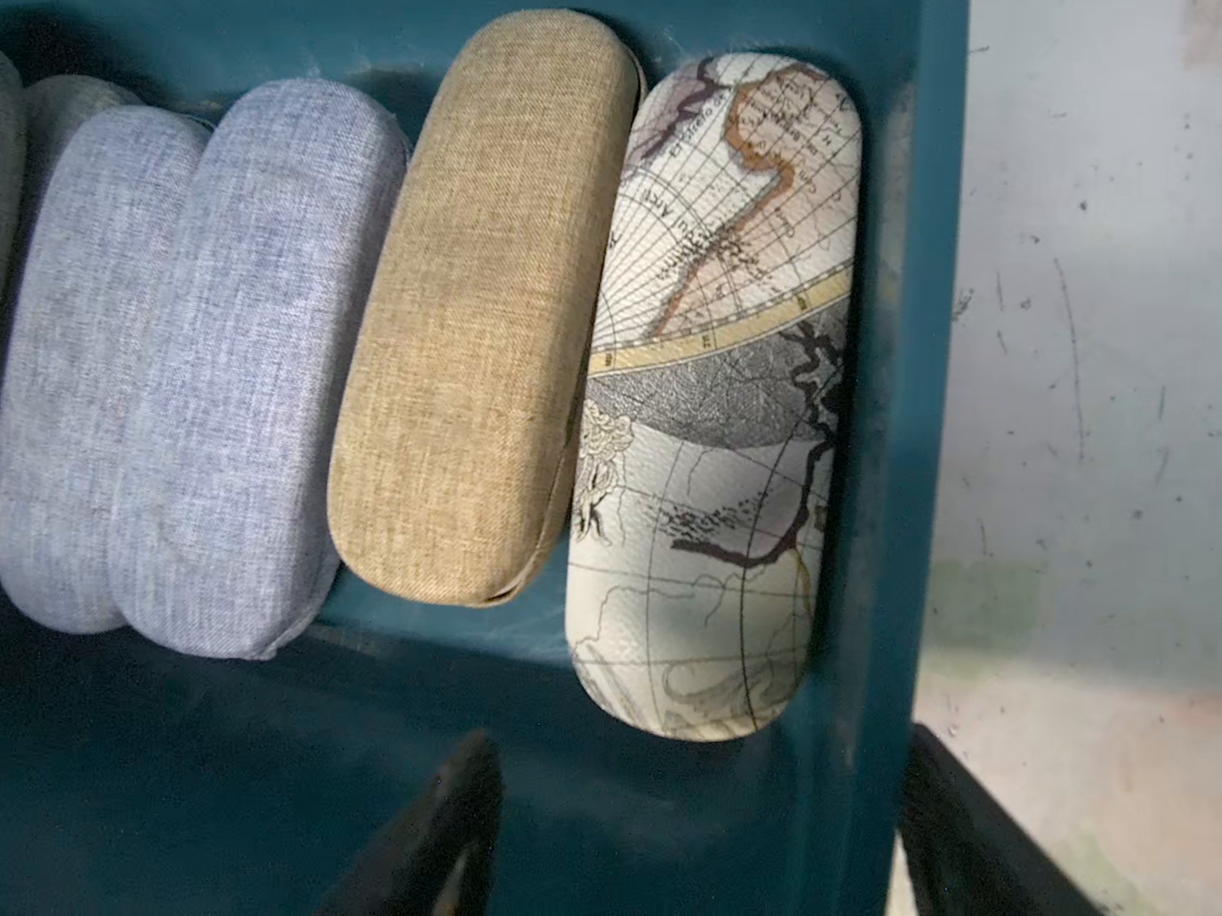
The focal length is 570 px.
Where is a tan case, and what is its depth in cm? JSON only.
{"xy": [477, 294], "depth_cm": 14.4}
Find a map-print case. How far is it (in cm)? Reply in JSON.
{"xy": [724, 391], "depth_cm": 13.1}
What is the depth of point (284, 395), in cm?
15.6
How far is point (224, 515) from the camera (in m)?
0.157
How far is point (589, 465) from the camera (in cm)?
13.5
